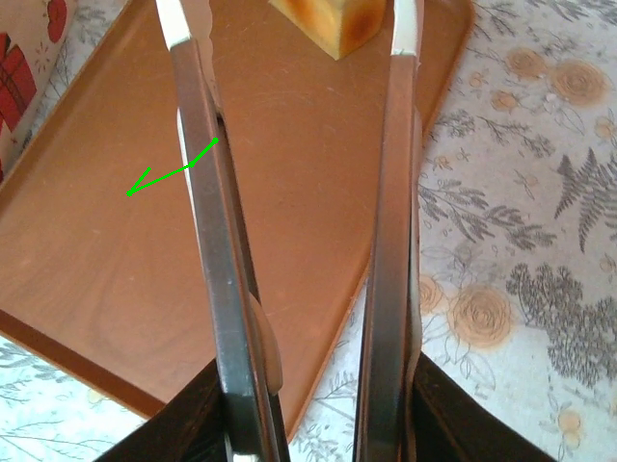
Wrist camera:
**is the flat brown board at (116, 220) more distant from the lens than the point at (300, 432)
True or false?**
True

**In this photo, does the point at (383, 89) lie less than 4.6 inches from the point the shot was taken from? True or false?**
False

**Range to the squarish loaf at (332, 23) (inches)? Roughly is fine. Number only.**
10

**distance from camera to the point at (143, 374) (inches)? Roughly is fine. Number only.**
10

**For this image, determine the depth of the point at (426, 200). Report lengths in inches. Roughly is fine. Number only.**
10

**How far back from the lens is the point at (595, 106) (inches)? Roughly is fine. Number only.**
11

